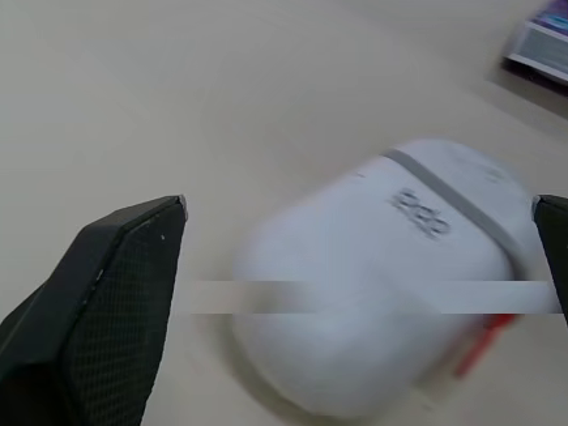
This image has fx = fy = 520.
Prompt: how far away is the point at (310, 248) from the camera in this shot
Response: 14.0 cm

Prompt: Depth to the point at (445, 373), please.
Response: 15.0 cm

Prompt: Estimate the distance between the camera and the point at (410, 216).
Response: 15.2 cm

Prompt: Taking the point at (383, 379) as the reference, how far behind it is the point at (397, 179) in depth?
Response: 3.9 cm

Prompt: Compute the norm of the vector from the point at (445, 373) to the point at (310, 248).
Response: 5.6 cm

